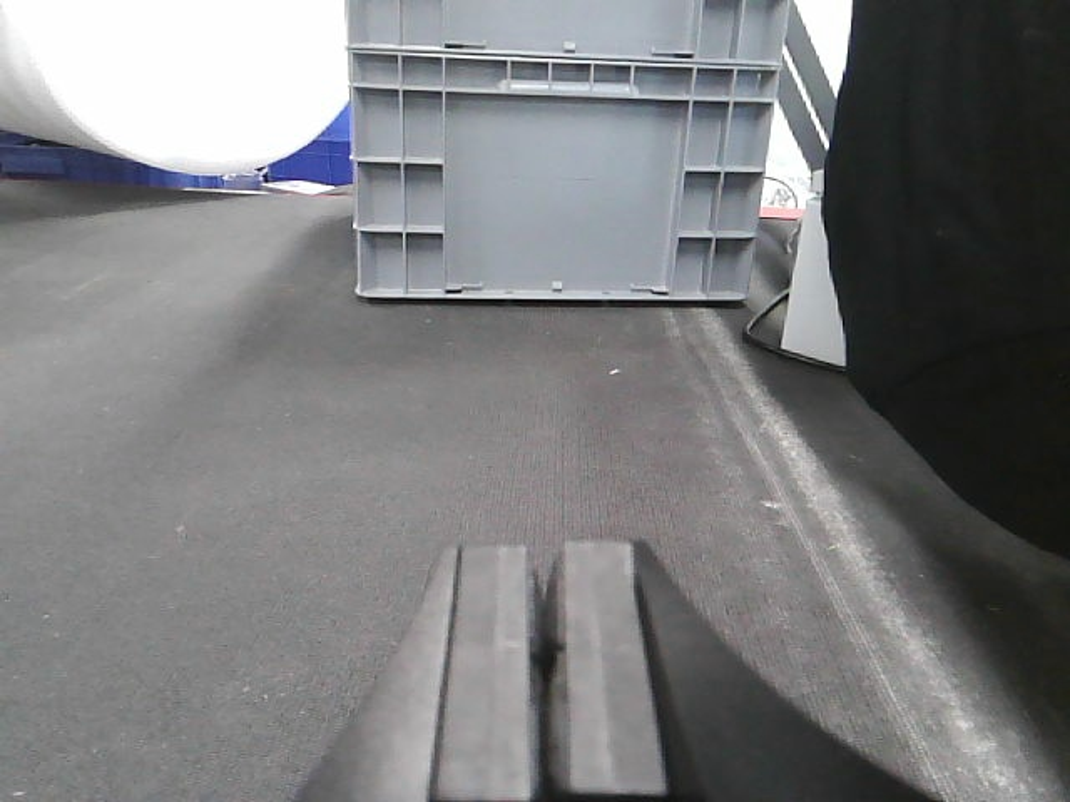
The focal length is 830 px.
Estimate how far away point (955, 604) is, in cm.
38.7
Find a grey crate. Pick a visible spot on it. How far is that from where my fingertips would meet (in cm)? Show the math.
Where the fingertips would meet: at (535, 581), depth ≈ 12.0 cm
Grey crate: at (519, 176), depth ≈ 79.0 cm
Forward = object depth - fingertip depth = 79.0 - 12.0 = 67.0 cm
Right of the fingertips ≈ -1.5 cm
Down from the fingertips ≈ -22.0 cm
Straight-line distance = √(forward² + right² + down²) = √(67.0² + (-1.5)² + (-22.0)²) = 70.5 cm
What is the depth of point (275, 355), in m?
0.68
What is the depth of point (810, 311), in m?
0.68
